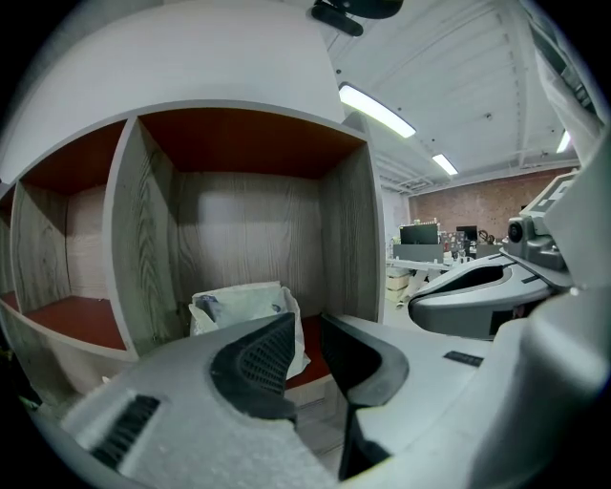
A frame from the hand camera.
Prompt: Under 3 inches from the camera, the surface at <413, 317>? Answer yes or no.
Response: No.

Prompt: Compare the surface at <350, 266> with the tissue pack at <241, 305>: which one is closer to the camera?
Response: tissue pack at <241, 305>

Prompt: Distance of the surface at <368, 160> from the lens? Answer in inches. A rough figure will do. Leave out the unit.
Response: 6

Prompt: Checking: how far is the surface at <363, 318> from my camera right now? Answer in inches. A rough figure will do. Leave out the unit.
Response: 7

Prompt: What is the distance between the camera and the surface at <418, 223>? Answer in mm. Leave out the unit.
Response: 1841

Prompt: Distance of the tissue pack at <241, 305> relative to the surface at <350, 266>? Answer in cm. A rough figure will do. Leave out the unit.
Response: 15

